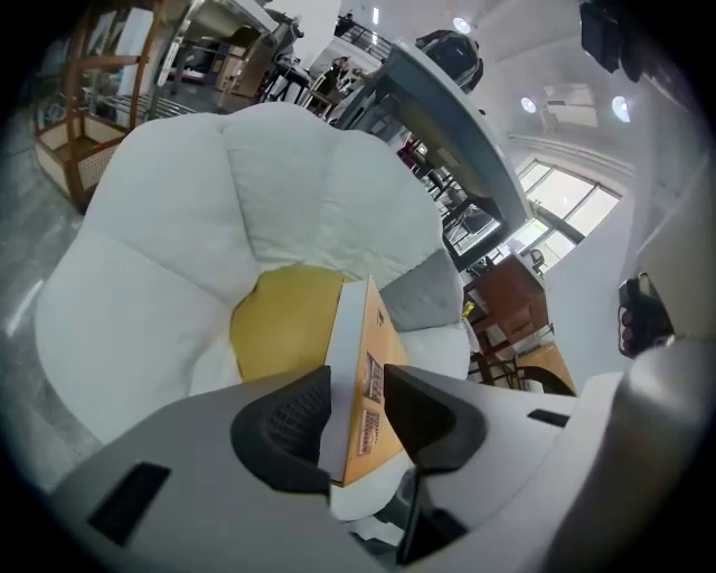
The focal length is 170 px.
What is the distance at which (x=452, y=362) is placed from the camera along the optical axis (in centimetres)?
42.0

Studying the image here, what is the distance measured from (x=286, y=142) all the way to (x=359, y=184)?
18.7 cm

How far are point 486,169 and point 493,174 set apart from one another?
0.107ft

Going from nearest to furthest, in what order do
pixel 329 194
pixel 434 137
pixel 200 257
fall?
1. pixel 200 257
2. pixel 329 194
3. pixel 434 137

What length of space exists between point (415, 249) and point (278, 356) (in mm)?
451

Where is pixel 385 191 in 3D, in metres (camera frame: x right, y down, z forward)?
(0.076, -0.236, 0.409)

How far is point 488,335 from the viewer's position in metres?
1.391

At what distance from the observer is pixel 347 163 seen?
343 millimetres

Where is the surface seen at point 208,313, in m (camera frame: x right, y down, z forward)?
(-0.164, 0.035, 0.151)

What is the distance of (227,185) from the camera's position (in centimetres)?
18.9

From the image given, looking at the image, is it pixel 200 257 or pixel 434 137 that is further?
pixel 434 137

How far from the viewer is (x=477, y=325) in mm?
995

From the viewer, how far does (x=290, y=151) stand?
251 millimetres

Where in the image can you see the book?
(368, 337)

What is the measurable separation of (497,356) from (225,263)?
193.6 centimetres

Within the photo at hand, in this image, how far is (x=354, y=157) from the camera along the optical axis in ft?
1.141

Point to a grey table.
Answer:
(446, 113)

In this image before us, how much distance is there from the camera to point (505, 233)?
1.673 ft

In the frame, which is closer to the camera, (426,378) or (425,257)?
(426,378)
